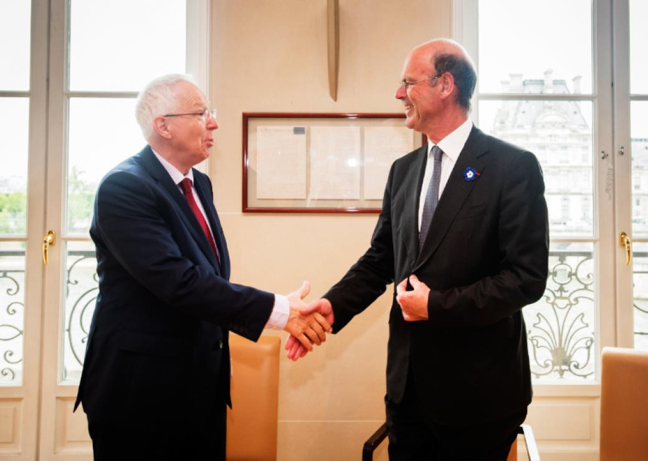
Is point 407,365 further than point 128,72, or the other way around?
point 128,72

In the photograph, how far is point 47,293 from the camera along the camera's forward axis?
230 cm

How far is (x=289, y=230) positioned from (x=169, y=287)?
3.48ft

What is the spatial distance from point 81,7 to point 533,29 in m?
2.52

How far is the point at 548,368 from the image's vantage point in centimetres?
232

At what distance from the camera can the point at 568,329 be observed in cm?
232

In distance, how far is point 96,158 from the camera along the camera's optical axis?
2.40 m

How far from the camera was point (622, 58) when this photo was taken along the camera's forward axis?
2.31m

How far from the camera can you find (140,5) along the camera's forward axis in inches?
95.3

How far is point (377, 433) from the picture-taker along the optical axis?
1.57m

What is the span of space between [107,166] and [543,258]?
7.33 feet

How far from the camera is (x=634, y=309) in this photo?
7.61 feet

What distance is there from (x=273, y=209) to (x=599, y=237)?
174 cm

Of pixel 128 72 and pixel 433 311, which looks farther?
pixel 128 72

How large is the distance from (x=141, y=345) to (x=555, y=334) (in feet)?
6.89

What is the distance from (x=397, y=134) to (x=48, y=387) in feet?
7.46

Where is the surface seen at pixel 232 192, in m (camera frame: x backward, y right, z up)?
(-2.25, -0.48, 0.20)

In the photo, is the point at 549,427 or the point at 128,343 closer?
the point at 128,343

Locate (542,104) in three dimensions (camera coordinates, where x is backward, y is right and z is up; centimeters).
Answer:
(-239, 121, 70)

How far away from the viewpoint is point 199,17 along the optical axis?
2.23 meters

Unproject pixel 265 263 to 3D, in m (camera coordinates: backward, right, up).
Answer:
(-2.25, -0.30, -0.17)
